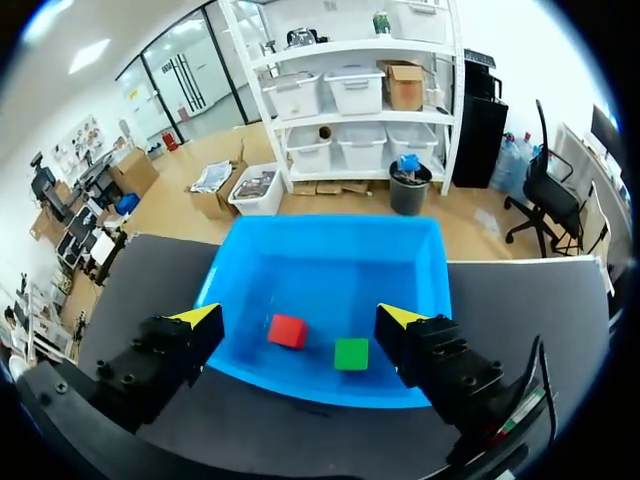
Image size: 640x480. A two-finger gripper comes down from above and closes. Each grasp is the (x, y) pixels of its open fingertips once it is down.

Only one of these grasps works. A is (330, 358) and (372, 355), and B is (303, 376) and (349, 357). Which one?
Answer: A

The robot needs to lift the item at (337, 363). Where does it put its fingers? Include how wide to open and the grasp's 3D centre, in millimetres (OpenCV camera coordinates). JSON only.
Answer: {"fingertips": [[325, 356], [377, 354]], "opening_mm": 50, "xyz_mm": [42, 118, 176]}

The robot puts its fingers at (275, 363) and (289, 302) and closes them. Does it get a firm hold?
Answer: Yes

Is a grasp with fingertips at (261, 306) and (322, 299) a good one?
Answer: No

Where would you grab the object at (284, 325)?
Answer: [[281, 365], [301, 304]]

